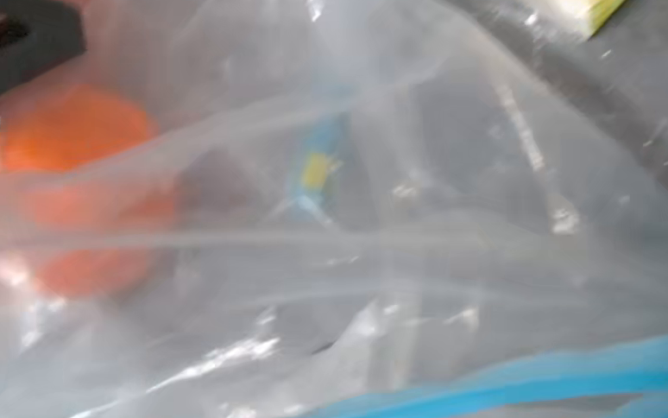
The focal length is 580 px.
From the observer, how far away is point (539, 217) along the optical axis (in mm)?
214

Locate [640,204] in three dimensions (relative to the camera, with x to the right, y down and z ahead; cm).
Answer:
(11.6, -0.2, 20.0)

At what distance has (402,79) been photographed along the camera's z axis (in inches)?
10.03

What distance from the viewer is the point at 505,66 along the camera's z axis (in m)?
0.24

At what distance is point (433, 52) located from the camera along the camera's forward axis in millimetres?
254

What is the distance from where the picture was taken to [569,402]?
183mm

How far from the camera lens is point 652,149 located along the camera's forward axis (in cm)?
20.5

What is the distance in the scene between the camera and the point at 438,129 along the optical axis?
242 mm

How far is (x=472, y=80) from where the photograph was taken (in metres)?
0.24

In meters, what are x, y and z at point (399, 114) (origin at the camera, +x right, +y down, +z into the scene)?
(0.029, -0.037, 0.250)

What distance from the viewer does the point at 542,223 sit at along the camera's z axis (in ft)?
0.70
